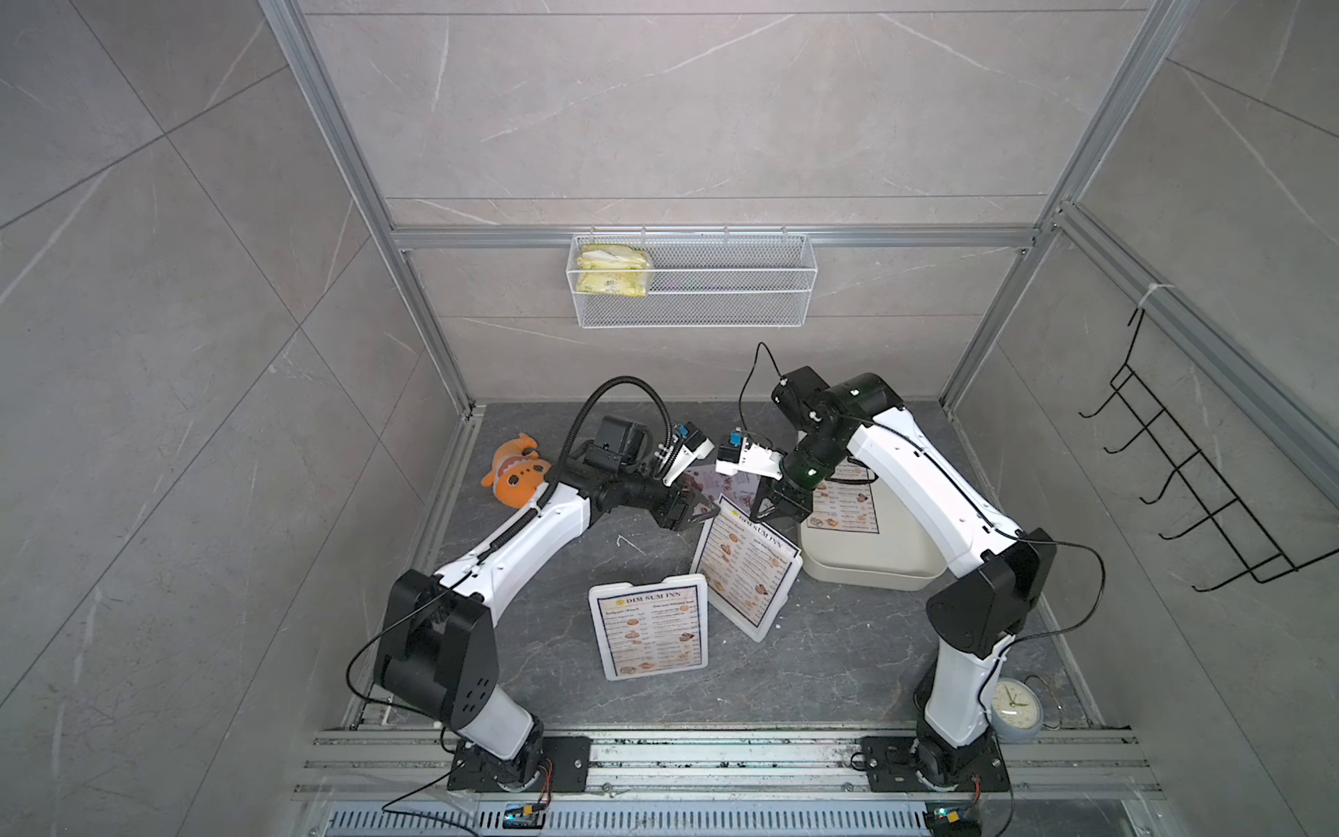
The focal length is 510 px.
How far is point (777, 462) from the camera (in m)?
0.699
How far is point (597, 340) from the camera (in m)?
1.139
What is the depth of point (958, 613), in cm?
50.4
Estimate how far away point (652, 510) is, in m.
0.748
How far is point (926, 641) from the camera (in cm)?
87.4
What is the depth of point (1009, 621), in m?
0.515
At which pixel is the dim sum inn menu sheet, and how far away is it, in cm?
(658, 630), 76.9 cm
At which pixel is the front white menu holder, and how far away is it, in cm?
(650, 629), 76.8 cm
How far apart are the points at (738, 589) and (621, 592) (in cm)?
22.4
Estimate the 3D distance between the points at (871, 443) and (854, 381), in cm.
7.9
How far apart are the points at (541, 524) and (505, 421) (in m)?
0.724
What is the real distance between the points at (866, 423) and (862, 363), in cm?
69.3
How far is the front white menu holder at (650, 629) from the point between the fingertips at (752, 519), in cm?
22.6
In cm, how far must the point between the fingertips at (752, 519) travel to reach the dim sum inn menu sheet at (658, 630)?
21.9
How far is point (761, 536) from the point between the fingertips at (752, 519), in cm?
3.0
